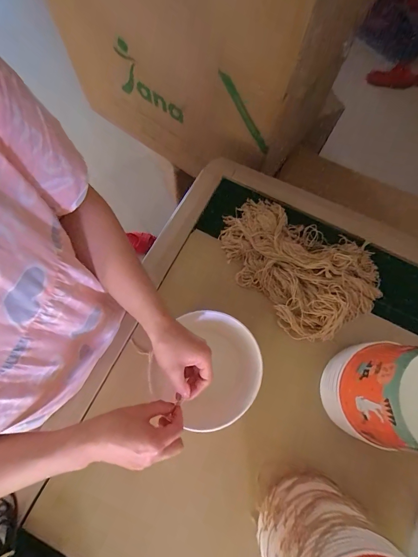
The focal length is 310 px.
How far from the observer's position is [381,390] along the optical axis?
0.396 metres

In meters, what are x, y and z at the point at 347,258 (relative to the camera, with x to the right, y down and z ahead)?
(0.255, -0.036, 0.565)

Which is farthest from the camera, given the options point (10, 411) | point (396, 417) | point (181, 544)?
point (181, 544)

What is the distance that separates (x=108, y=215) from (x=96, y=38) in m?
0.612

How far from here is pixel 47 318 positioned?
32.2 cm

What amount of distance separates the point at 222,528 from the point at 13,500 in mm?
339

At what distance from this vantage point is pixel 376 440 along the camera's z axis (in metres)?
0.442

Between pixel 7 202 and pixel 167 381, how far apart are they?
0.279 meters

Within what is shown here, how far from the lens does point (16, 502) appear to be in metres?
0.482

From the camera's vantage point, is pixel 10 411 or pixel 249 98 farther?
pixel 249 98

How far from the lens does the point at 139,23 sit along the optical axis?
2.102 feet

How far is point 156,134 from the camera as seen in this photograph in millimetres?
874

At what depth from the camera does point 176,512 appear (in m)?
0.502

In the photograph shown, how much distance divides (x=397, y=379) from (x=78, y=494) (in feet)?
1.654

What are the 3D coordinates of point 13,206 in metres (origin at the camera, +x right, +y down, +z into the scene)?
(-0.166, -0.062, 0.260)

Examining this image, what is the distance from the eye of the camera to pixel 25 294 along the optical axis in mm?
286

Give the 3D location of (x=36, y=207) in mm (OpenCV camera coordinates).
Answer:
(-162, -67, 288)

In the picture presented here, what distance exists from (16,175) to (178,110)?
23.75 inches

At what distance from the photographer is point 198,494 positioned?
0.519 m

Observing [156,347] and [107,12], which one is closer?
[156,347]

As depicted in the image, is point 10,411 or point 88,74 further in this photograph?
point 88,74

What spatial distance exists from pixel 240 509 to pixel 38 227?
0.529m

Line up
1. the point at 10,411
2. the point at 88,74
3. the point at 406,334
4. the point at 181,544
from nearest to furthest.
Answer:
the point at 10,411, the point at 181,544, the point at 406,334, the point at 88,74
